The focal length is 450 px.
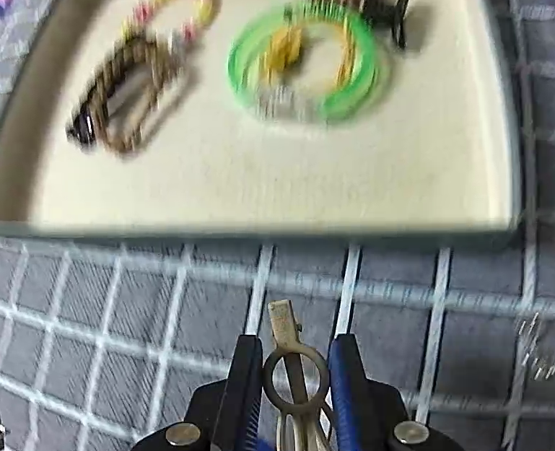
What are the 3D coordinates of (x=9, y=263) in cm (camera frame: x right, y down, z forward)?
(-18.4, 2.5, 26.3)

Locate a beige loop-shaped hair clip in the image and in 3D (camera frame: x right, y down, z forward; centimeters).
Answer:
[294, 389], at (0.5, 4.7, 12.1)

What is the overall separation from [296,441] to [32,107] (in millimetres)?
313

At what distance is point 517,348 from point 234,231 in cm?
14.3

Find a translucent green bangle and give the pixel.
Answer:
(308, 63)

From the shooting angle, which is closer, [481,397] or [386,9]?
[481,397]

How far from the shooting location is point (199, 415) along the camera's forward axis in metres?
0.084

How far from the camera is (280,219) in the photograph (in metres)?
0.220

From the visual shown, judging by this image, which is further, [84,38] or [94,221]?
[84,38]

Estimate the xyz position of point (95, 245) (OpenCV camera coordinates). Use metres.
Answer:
(-0.107, 0.011, 0.246)

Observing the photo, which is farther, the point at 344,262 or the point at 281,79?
the point at 281,79

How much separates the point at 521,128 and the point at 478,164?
0.034m

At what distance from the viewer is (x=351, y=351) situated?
0.333ft

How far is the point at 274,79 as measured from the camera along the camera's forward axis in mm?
247

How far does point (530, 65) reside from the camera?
0.212m

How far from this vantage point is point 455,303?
0.186 meters

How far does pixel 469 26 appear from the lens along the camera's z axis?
0.228 m

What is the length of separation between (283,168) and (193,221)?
5.5 cm

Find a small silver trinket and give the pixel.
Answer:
[535,353]

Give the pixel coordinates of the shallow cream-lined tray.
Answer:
(485,222)

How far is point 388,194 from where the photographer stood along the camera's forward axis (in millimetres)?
210
